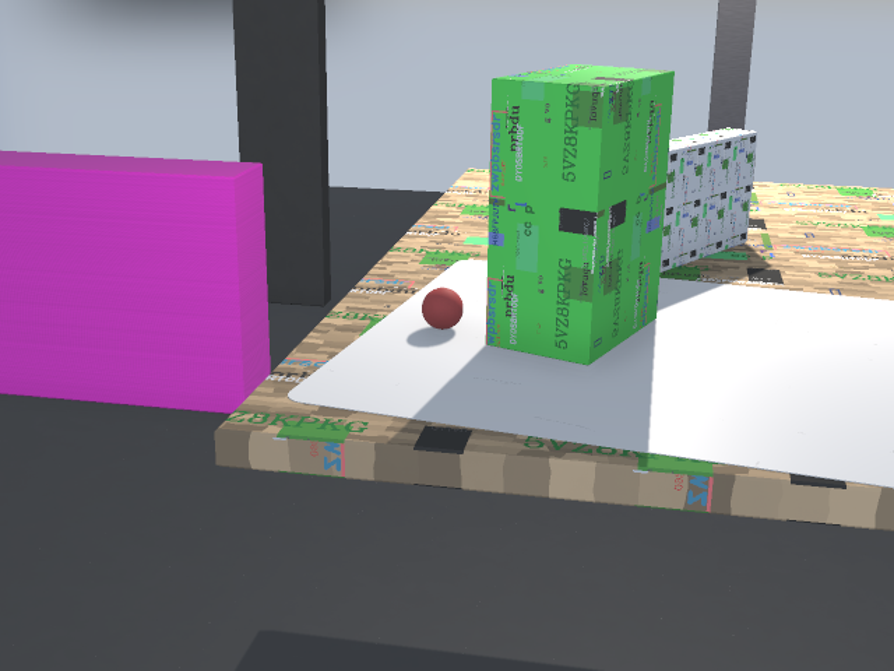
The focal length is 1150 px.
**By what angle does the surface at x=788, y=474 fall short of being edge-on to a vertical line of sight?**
About 86 deg

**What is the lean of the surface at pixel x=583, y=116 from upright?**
About 0 deg

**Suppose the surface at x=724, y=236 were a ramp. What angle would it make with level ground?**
About 90 deg

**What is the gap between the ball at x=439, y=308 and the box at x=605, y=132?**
About 3.6cm

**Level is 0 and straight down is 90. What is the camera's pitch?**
About 19 deg

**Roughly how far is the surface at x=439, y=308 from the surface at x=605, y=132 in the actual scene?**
About 22.0cm

